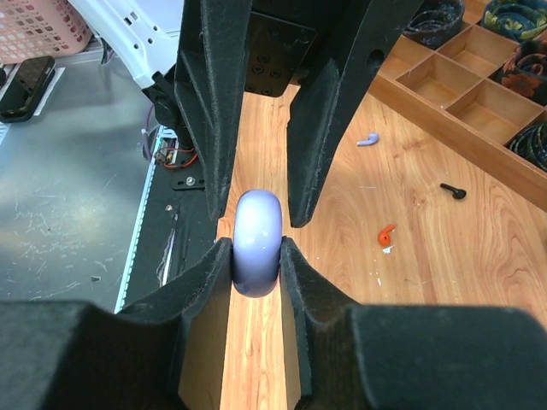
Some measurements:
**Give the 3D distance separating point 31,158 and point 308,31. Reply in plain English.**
Measured point to point, point 31,158 and point 308,31 are 65.0 cm apart.

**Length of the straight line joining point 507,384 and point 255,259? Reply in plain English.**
The distance of point 507,384 from point 255,259 is about 10.4 cm.

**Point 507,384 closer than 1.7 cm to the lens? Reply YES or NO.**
NO

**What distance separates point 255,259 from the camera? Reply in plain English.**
From where the picture was taken, point 255,259 is about 13.0 cm away.

